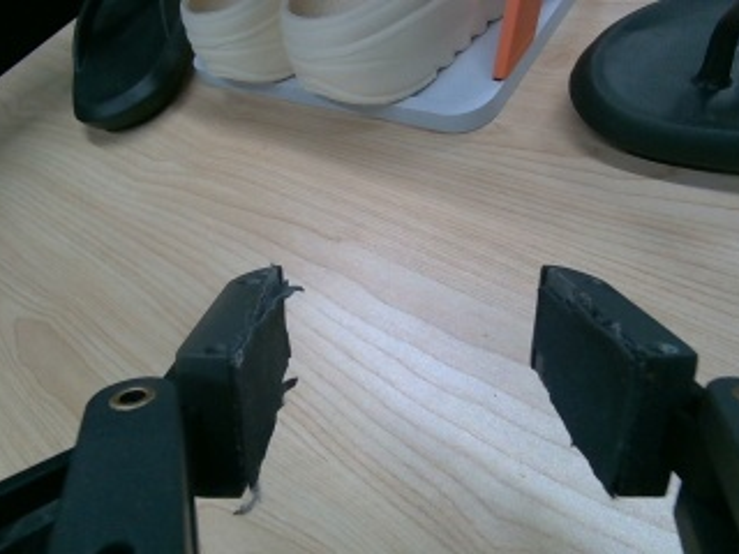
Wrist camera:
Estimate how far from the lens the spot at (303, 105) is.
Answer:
0.319 m
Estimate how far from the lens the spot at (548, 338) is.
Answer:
0.096 m
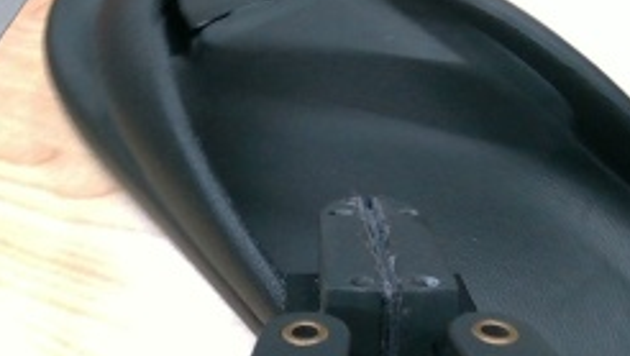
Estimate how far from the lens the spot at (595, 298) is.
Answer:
0.132 m
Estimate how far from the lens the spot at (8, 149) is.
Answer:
0.202 m
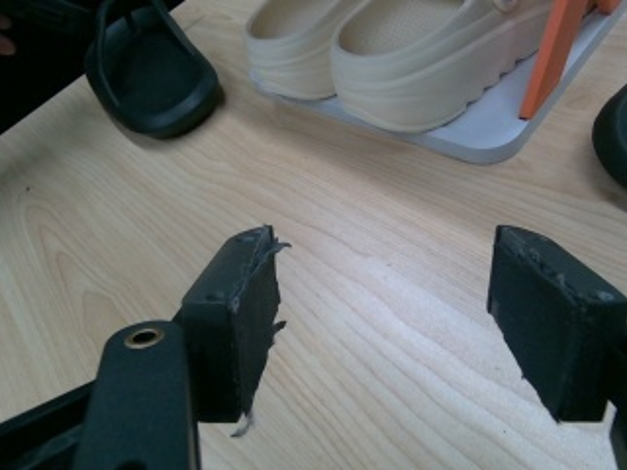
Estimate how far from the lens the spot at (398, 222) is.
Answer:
0.238 m
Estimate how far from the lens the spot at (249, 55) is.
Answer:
0.306 m
